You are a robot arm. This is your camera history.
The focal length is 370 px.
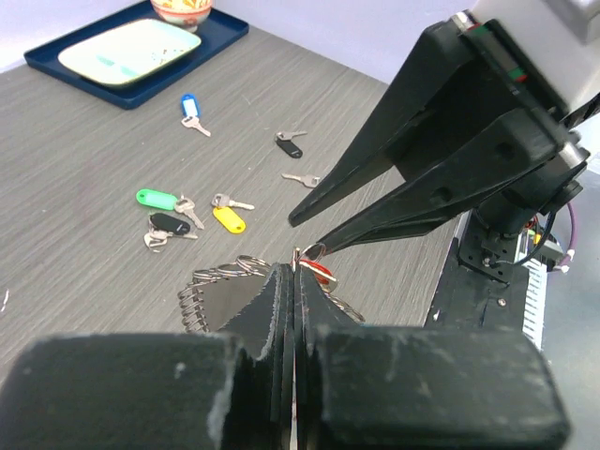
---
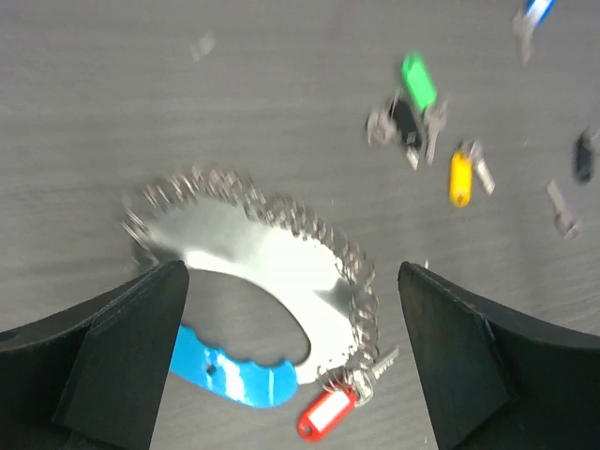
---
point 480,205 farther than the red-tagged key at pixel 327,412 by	7.2 cm.
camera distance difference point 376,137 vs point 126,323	20.1 cm.
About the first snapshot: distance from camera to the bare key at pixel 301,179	51.3 cm.
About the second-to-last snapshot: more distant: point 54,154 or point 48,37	Point 48,37.
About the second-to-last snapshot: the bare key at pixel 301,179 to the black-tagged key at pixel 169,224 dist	18.7 cm.
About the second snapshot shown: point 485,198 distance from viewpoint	32.7 cm.
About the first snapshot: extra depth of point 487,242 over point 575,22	36.1 cm.
